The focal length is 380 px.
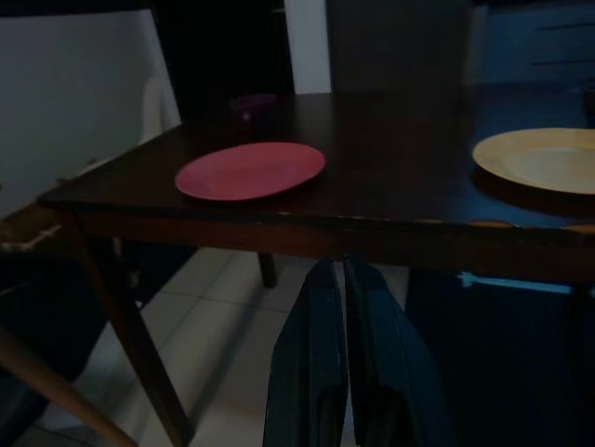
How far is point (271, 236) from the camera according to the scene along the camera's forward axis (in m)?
0.434

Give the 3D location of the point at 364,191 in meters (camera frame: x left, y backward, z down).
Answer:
(-0.076, -0.427, -0.030)

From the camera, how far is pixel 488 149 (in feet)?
1.462

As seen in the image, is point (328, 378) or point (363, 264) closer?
point (328, 378)

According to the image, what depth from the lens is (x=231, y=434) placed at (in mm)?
870

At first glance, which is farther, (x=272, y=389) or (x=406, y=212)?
(x=406, y=212)

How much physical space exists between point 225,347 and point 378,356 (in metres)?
1.116

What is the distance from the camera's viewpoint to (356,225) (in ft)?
1.256

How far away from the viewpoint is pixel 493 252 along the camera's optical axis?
34.9cm

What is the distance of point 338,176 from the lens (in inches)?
18.59

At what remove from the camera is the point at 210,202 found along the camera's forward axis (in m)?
0.448

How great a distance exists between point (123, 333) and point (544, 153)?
70.3 cm

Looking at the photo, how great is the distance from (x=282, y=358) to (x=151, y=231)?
1.580 feet

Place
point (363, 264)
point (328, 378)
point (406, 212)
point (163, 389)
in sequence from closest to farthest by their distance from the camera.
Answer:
point (328, 378) → point (363, 264) → point (406, 212) → point (163, 389)

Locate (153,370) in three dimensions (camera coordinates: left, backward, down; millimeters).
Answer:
(285, -739, 301)

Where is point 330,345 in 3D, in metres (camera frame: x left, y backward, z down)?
(-0.006, -0.070, 0.024)

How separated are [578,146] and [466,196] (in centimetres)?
17.6

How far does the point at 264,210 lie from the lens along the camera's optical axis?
0.415 metres

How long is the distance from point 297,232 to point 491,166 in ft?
0.724

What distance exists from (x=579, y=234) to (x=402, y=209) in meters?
0.147

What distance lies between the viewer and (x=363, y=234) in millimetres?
386

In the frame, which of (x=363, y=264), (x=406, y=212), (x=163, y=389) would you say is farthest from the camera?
(x=163, y=389)

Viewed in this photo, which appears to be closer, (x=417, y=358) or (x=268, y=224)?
(x=417, y=358)
